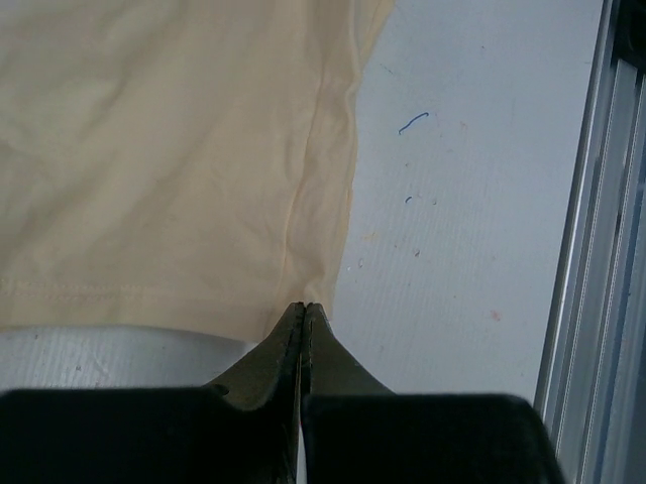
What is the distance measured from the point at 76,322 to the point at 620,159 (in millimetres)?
357

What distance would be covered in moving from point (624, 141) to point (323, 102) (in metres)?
0.239

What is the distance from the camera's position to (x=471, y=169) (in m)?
0.240

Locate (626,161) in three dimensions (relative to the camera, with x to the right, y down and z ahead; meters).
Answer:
(0.221, -0.062, 0.290)

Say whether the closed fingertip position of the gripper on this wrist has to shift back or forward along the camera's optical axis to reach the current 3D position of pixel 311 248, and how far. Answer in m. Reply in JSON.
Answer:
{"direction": "forward", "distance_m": 0.048}

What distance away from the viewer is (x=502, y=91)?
9.80 inches

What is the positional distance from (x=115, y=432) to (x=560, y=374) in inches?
11.86

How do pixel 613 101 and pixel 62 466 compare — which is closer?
pixel 62 466

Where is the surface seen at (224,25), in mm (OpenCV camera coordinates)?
(-50, -104, 185)

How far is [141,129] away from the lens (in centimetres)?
17.1

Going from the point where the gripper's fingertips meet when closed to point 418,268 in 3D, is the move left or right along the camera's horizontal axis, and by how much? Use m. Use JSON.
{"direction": "right", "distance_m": 0.059}

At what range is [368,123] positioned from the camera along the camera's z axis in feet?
0.701

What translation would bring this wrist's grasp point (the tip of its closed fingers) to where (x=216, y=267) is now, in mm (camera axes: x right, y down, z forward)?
(-44, -14, 34)

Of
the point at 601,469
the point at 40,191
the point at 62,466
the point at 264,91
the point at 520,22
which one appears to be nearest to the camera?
the point at 62,466

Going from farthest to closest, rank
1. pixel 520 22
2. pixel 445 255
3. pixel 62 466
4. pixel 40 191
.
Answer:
pixel 520 22
pixel 445 255
pixel 40 191
pixel 62 466

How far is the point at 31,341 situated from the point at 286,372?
0.438 feet

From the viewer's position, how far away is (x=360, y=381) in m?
0.079

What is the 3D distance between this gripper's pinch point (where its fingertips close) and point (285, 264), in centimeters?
4.9

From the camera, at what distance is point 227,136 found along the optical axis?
0.185 metres

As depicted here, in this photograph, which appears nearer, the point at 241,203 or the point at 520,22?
the point at 241,203

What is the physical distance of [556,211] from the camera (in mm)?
267

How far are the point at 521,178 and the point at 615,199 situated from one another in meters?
0.090

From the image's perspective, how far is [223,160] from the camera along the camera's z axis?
184 millimetres

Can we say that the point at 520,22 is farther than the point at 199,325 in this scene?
Yes

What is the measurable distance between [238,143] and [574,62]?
24.6cm

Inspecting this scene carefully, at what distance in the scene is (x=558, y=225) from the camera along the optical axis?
0.878 ft

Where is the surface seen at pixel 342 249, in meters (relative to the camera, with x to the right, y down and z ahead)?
(0.007, 0.002, 0.207)
